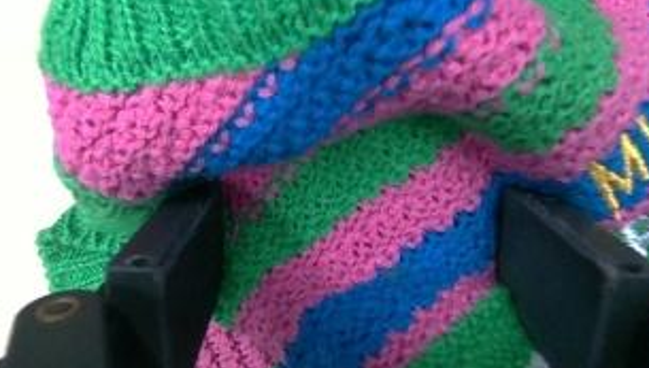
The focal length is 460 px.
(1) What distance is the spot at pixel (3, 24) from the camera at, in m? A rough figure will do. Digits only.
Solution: 0.13
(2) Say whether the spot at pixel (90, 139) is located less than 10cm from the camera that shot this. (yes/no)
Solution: yes
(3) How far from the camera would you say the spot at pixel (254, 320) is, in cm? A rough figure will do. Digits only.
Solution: 9
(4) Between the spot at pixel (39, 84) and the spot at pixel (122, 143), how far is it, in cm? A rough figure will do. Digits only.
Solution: 8
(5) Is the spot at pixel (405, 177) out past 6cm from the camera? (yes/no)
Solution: yes
